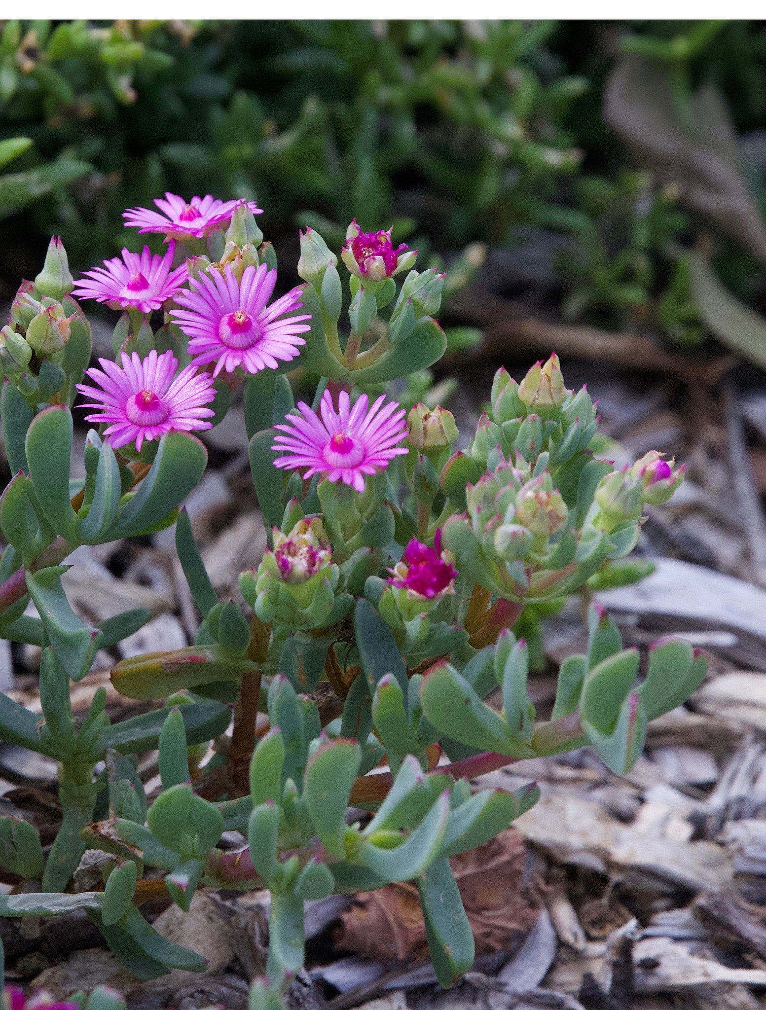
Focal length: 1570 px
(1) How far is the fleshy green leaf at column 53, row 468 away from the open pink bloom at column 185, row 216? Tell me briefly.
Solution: 2.9 in
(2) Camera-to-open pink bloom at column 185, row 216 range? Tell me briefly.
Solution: I'd estimate 13.9 in.
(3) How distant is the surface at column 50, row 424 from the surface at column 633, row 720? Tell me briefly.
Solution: Approximately 5.0 in.
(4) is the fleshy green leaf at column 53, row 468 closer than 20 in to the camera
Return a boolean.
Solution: true
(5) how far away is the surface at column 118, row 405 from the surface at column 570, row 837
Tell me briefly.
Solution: Close to 7.5 in.
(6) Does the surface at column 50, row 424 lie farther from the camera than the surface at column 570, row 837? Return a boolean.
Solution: false
